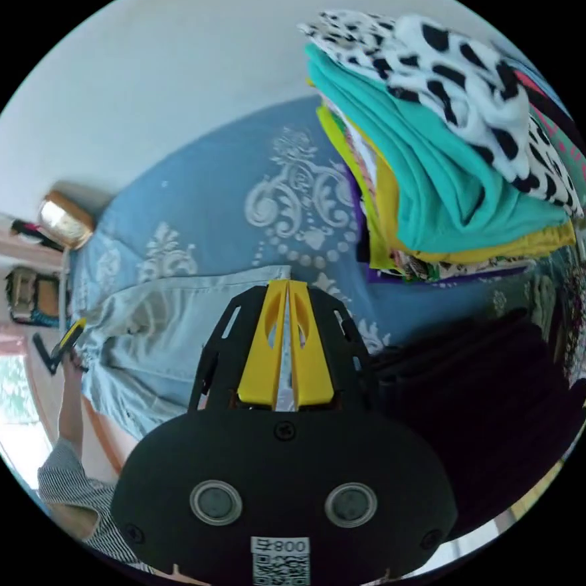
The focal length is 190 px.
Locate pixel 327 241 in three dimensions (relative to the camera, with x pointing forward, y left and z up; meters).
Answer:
(0.287, -0.054, 0.081)

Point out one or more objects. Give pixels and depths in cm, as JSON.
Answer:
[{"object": "jeans", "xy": [157, 335], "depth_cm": 36.9}]

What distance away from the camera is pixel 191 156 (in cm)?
37.6

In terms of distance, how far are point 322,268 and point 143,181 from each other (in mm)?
653

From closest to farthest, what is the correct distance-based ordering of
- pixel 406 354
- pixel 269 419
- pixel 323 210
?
pixel 269 419, pixel 406 354, pixel 323 210

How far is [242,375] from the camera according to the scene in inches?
2.59

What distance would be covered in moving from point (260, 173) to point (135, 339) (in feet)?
1.704

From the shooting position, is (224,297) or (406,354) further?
(224,297)

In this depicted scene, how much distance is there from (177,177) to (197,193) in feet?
0.390

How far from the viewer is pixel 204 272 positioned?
0.343 m

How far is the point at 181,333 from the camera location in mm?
350

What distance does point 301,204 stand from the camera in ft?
0.989

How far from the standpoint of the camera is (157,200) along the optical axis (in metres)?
0.399

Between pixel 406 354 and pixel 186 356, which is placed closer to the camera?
pixel 406 354

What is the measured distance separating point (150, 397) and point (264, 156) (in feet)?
2.110

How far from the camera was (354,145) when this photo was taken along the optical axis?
17.2cm

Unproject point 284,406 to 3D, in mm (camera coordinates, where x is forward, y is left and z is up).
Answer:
(284, 13, -192)

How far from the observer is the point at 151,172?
0.421 meters
